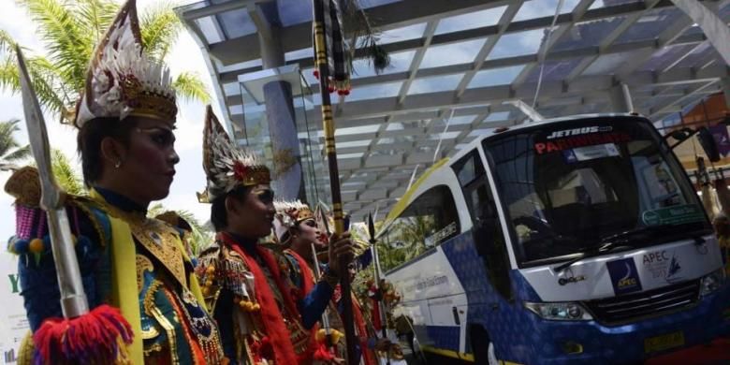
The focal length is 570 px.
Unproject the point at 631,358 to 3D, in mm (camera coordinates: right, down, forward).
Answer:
(2243, 1486, 4844)

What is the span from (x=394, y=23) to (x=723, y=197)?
6194 millimetres

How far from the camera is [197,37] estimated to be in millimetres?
10867

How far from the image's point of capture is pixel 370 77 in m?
13.3

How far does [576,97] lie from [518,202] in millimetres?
12446

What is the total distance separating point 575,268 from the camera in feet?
16.5

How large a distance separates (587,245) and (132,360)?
14.7 ft

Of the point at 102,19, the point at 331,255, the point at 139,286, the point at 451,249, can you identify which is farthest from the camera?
the point at 102,19

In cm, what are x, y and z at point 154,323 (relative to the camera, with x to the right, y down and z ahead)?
(-62, 42, 171)

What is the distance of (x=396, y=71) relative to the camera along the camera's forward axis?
1349 cm

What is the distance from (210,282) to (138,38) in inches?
44.0

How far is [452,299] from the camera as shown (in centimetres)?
751

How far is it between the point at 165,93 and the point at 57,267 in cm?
83

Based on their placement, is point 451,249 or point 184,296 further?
point 451,249

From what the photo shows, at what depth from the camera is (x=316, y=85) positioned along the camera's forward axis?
11.8m

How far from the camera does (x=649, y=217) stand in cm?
529

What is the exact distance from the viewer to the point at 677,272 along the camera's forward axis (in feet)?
16.6

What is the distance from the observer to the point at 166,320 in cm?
173

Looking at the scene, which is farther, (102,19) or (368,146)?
(368,146)

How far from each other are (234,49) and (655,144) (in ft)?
26.5

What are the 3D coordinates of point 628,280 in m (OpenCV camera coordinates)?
(2.27, 0.84, 4.96)

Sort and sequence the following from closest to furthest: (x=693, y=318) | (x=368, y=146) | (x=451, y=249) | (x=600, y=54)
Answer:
(x=693, y=318) < (x=451, y=249) < (x=600, y=54) < (x=368, y=146)

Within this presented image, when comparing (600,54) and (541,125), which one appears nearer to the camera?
(541,125)
